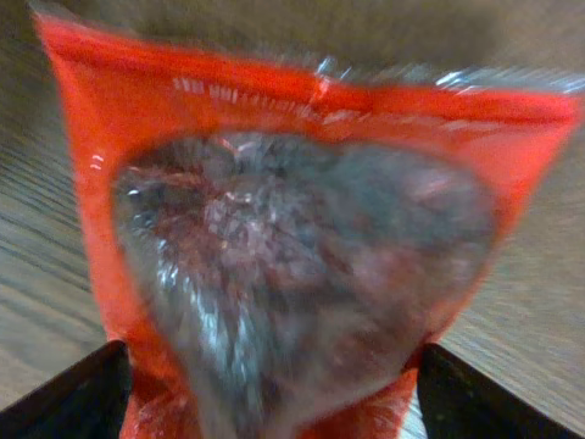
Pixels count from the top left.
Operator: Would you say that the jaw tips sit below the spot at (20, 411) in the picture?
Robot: no
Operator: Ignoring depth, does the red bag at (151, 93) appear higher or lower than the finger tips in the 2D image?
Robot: higher
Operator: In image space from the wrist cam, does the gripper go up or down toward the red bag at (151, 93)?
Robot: up
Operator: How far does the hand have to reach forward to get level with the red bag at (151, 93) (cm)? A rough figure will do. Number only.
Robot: 3
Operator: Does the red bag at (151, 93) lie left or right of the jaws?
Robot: left
